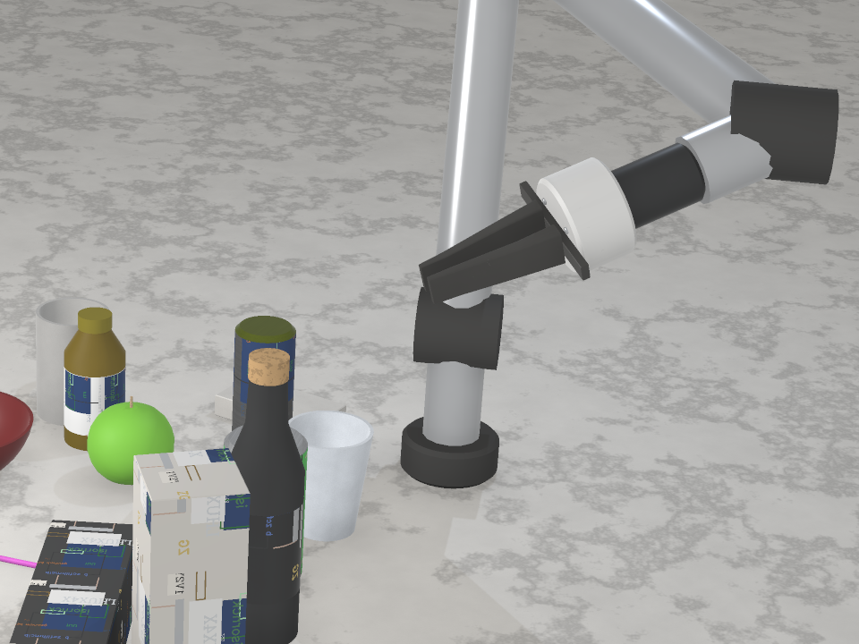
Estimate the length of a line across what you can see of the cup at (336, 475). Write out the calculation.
True span ≈ 10.7 cm
Edges: (328, 410), (345, 536)
Span in pixels = sqrt((345 - 328)^2 + (536 - 410)^2) = 127 px
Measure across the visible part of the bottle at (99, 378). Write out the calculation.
True span ≈ 5.3 cm
Edges: (63, 378), (124, 378)
Span in pixels = 124 - 63 = 61 px
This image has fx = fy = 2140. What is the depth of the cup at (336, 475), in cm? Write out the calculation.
Distance = focal length * true span / span in pixels = 2140 * 10.7 / 127 = 180.3 cm
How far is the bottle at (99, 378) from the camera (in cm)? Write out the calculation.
Distance = focal length * true span / span in pixels = 2140 * 5.3 / 61 = 185.9 cm
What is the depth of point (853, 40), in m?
3.402
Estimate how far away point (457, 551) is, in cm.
178.6
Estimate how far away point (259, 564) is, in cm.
159.6
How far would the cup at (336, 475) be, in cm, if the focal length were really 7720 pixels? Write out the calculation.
Distance = focal length * true span / span in pixels = 7720 * 10.7 / 127 = 650.4 cm
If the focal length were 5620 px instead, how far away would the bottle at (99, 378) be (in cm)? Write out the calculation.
Distance = focal length * true span / span in pixels = 5620 * 5.3 / 61 = 488.3 cm
